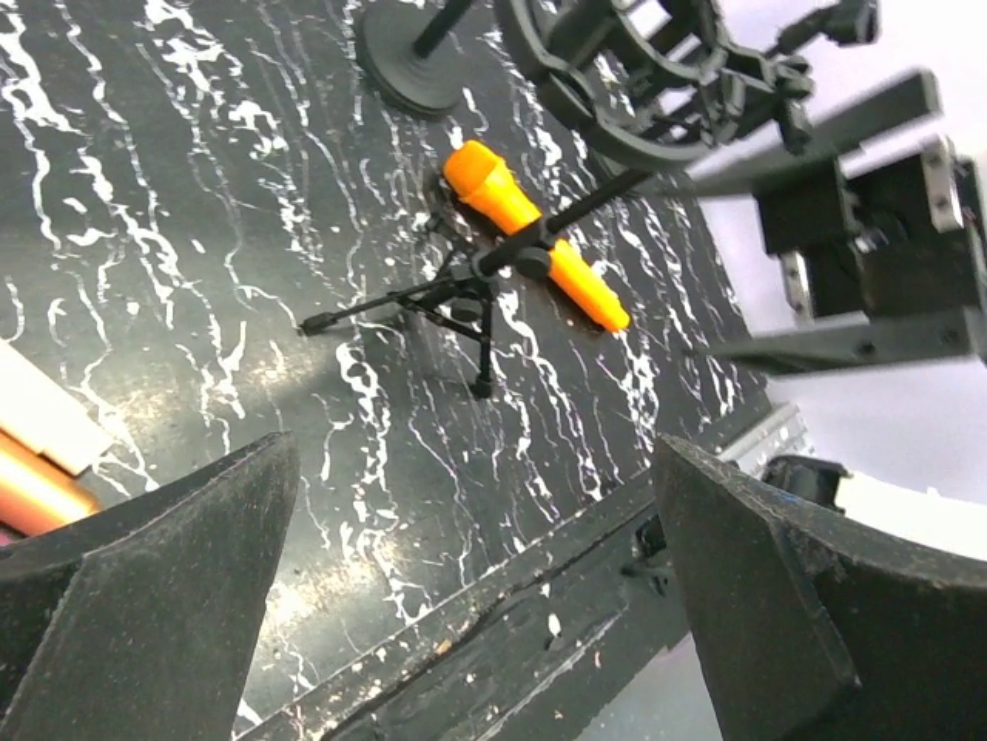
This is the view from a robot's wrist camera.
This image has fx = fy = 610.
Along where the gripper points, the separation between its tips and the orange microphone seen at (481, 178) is 369 millimeters.
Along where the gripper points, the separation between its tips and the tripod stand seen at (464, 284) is 226 millimeters.
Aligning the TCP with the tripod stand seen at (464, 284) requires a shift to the left.
